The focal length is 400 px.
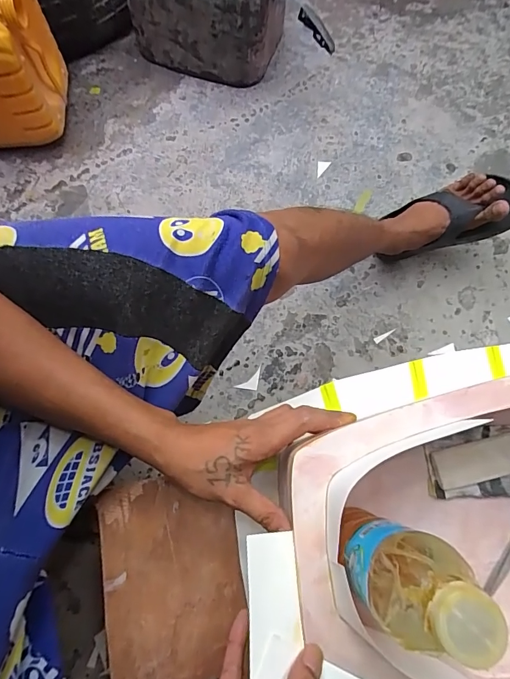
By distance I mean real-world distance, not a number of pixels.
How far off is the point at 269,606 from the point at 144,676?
0.664 ft

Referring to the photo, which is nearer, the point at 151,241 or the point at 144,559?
the point at 151,241

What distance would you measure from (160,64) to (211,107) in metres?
0.173

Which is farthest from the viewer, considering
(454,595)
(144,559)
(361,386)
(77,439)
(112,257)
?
(361,386)

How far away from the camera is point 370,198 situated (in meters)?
0.842

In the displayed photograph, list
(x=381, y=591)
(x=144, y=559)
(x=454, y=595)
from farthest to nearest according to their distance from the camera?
(x=144, y=559) → (x=381, y=591) → (x=454, y=595)

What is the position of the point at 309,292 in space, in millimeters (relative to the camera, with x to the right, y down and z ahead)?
(105, -95, 774)

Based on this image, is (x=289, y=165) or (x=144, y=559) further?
(x=289, y=165)

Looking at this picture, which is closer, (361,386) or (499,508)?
(499,508)

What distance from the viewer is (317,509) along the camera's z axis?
0.332 meters

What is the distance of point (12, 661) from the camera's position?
0.350 meters

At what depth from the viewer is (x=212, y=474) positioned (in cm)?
34.3

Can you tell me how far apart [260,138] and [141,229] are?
0.630 m

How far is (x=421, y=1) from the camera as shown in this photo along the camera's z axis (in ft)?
3.339

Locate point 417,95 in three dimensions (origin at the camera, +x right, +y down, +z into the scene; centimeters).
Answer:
(38.3, -58.1, 91.1)

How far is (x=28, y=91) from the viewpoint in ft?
2.270

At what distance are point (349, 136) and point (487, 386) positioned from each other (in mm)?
719

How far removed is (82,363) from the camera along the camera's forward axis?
1.186 feet

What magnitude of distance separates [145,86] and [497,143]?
0.824 metres

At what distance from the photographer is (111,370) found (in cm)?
37.8

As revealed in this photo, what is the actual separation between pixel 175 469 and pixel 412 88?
101.3 centimetres

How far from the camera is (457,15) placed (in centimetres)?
99.9

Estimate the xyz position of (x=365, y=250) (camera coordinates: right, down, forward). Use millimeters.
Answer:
(153, -127, 552)
